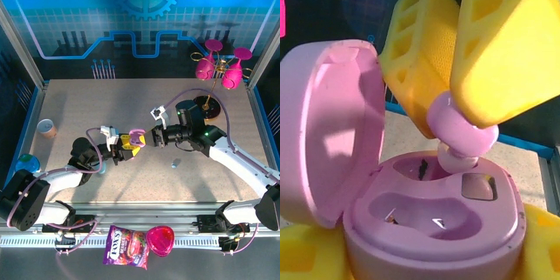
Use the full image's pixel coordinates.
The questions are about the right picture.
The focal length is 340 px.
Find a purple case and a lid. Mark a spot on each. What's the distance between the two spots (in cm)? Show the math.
Purple case: at (430, 242), depth ≈ 6.1 cm
Lid: at (322, 130), depth ≈ 8.0 cm
Gap across the image ≈ 3.2 cm
Depth gap = 8.0 - 6.1 = 1.9 cm
Straight-line distance = sqrt(gap across the image^2 + depth gap^2) = sqrt(3.2^2 + 1.9^2) = 3.7 cm
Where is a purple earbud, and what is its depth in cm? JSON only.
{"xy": [458, 131], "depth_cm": 8.8}
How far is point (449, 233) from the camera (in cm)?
7.2
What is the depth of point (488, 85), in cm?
8.4
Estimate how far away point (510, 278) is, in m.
0.068
